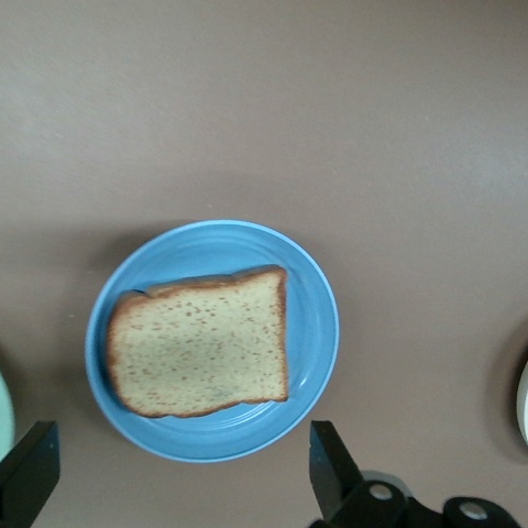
In this image, is the blue plate near column 215, row 246 narrower than 300 millimetres? Return a boolean. Answer: true
How about the slice near column 195, row 347, does it exceed 70 millimetres across? Return a boolean. Answer: true
How far is the blue plate near column 215, row 246 from where the picture was taken? I need it in mm. Answer: 330
